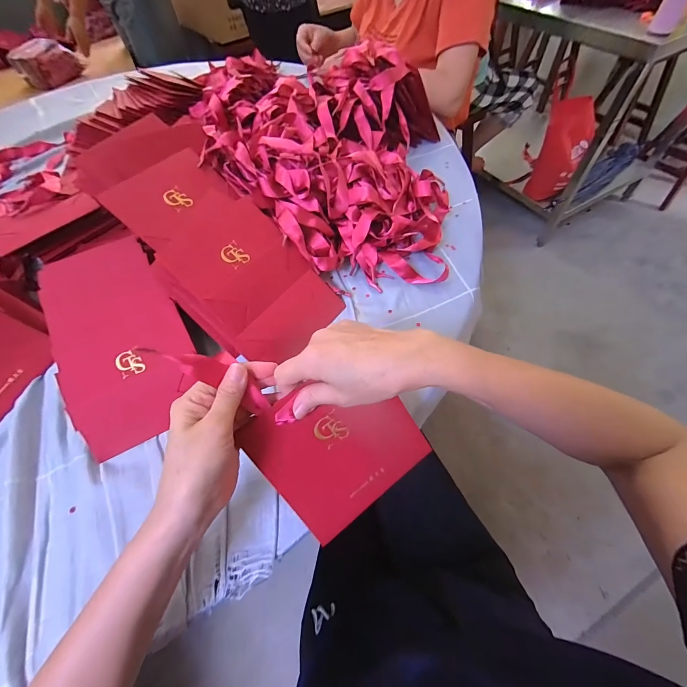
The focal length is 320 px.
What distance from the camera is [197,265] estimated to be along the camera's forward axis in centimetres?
37.1

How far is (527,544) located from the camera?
1010 millimetres

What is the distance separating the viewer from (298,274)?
408mm

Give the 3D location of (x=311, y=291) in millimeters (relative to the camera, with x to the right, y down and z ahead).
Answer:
(-42, -68, 413)

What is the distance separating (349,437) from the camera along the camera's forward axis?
0.981 ft

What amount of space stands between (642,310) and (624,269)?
247 mm

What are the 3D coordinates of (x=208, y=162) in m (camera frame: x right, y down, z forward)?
(-0.184, -0.246, 0.429)

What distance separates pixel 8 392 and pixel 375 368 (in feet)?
1.569

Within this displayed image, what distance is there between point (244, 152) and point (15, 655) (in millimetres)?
554

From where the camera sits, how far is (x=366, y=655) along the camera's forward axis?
0.390 metres

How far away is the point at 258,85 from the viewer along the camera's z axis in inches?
22.95

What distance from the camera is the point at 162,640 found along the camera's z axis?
0.265m

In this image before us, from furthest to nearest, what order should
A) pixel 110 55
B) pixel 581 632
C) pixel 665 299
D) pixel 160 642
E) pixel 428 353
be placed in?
1. pixel 110 55
2. pixel 665 299
3. pixel 581 632
4. pixel 160 642
5. pixel 428 353

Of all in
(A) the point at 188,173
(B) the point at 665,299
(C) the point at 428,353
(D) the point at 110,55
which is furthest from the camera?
(D) the point at 110,55

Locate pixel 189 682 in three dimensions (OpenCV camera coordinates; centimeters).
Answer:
(-39.8, 87.5, 81.4)

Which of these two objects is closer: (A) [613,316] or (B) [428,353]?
(B) [428,353]

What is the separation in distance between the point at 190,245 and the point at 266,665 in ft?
3.735

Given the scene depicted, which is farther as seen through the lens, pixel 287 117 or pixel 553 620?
pixel 553 620

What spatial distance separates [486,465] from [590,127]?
4.751 feet

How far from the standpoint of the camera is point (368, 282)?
17.55 inches

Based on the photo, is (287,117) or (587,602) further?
(587,602)

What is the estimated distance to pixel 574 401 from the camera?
242mm

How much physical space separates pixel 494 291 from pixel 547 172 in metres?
0.566
